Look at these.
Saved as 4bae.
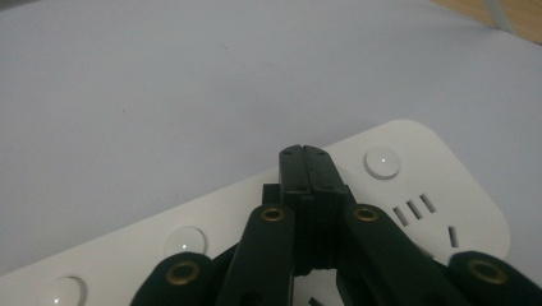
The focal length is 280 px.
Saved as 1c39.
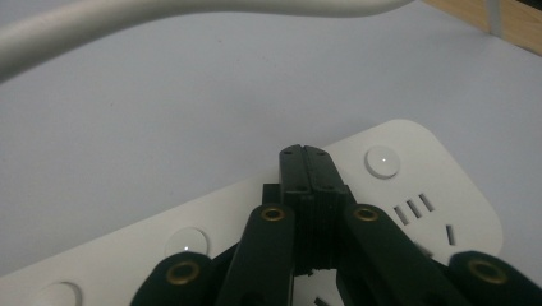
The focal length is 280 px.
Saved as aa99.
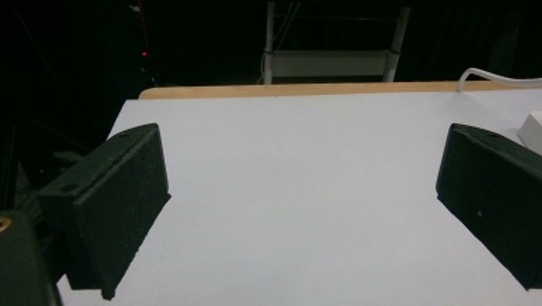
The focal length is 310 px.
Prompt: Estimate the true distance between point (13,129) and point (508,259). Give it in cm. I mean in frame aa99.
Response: around 148.3 centimeters

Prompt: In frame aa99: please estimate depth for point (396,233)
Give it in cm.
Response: around 23.5 centimeters

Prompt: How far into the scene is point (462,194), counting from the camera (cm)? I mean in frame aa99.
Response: around 8.4 centimeters

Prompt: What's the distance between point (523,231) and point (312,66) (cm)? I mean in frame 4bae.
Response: around 14.7 centimeters

